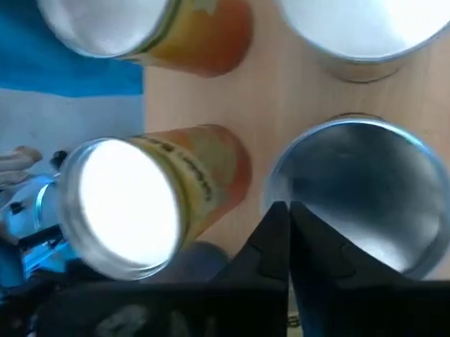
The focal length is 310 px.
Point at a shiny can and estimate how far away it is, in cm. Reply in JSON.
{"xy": [183, 31], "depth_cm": 14.2}
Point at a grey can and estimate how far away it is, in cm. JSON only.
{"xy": [367, 30], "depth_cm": 10.3}
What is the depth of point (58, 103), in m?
1.528
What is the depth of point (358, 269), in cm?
6.2
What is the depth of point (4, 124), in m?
1.662
